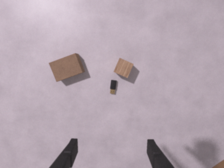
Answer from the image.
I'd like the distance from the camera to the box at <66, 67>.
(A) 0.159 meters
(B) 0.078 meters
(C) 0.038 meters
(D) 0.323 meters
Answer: (D) 0.323 meters
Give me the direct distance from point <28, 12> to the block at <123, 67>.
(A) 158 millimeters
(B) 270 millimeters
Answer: (B) 270 millimeters
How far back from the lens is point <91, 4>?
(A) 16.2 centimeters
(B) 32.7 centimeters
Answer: (B) 32.7 centimeters
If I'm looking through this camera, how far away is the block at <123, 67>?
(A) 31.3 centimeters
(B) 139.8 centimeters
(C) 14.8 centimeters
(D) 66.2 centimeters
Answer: (A) 31.3 centimeters
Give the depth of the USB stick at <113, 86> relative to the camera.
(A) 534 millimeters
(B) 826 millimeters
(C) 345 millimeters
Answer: (C) 345 millimeters
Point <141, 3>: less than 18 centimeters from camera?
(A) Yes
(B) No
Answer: (B) No
